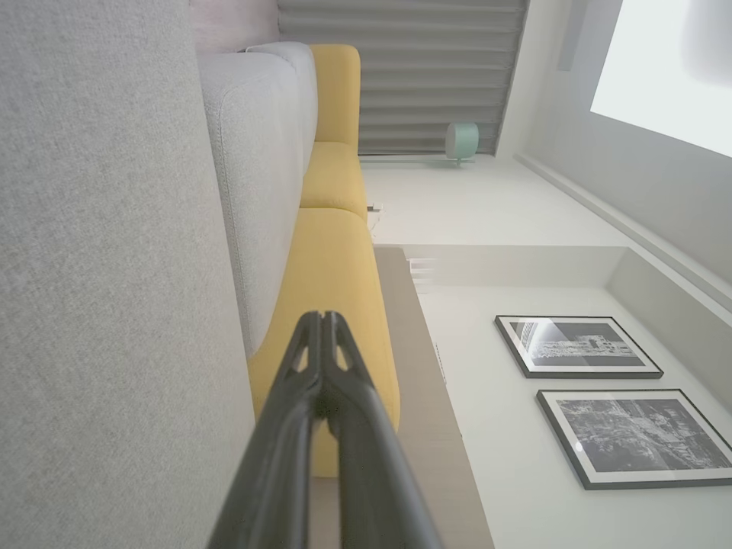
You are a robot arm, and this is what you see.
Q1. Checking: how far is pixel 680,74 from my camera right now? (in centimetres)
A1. I'd estimate 222.9 cm.

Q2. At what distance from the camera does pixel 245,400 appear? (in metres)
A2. Approximately 0.505 m.

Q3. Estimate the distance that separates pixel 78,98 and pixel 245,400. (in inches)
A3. Around 17.0 in, point to point.

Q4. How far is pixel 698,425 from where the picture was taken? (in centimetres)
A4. Approximately 140.5 cm.

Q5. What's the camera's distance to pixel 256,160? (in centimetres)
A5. Estimated at 66.5 cm.

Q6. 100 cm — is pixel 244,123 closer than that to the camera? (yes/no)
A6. Yes

